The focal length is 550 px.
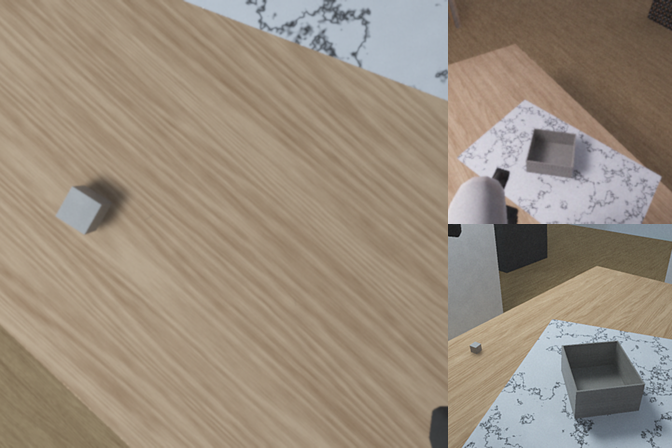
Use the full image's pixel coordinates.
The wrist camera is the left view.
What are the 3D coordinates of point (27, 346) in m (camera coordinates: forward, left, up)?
(0.372, 0.136, -0.085)

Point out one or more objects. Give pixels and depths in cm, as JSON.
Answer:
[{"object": "cube", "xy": [83, 209], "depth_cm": 33.5}]

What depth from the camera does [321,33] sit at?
33.1 cm

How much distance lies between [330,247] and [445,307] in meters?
0.077

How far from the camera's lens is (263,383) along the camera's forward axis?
0.357m

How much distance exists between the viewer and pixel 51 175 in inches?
14.08

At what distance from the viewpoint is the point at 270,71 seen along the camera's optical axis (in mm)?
337

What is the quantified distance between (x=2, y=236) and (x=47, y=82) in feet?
0.355

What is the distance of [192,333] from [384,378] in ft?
0.405

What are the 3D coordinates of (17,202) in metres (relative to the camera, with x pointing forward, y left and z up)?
(0.362, 0.140, 0.015)

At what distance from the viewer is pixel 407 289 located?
34.2 centimetres

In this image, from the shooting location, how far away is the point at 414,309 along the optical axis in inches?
13.48

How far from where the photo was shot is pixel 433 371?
1.132 ft

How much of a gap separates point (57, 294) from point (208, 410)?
0.418 ft

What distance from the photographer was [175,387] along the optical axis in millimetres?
364
